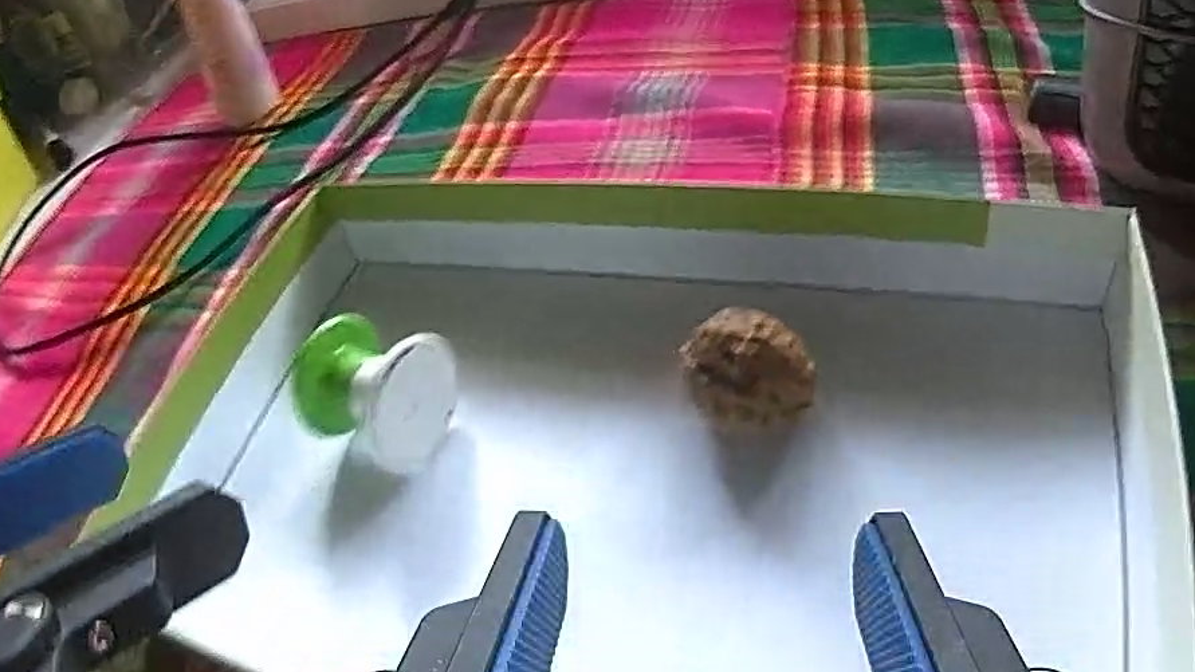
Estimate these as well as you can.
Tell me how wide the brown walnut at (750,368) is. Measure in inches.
1.1
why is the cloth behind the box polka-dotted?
it isn't, it's plaid
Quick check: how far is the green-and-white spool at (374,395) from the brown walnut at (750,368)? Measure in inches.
3.4
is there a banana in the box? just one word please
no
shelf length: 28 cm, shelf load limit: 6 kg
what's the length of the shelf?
28 cm
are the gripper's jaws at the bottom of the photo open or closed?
they're open
